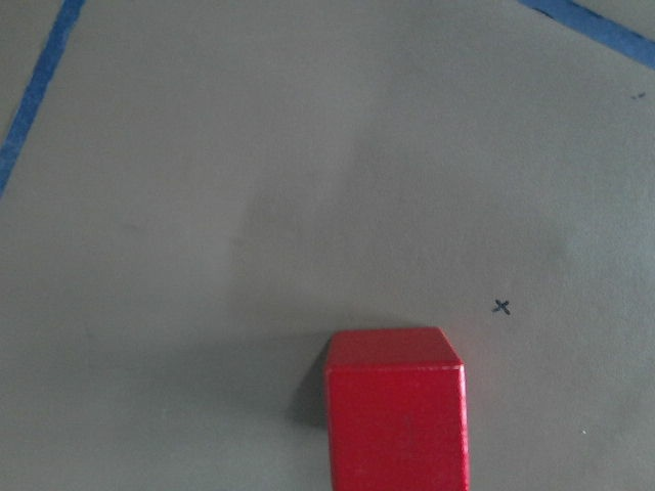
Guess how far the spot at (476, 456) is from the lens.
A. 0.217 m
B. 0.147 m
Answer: A.
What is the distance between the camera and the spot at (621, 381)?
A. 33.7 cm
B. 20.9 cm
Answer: B.
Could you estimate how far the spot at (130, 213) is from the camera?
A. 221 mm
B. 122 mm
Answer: A.
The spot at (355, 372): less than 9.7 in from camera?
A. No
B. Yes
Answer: B.
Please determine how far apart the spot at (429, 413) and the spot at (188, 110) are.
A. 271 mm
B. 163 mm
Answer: B.
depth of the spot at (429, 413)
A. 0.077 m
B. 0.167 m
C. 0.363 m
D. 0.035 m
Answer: B.
